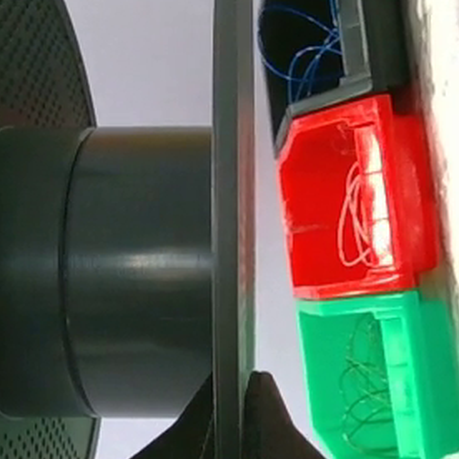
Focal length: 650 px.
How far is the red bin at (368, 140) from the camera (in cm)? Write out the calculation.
Actual size ≈ 12.0 cm
Opposite edges: (346, 103), (370, 293)
Size in pixels = √((370 − 346)² + (293 − 103)²) = 192 px
Distance = focal length × actual size / size in pixels = 650 × 12.0 / 192 = 40.6 cm
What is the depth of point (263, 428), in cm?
10.6
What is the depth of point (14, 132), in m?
0.165
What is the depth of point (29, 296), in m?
0.150
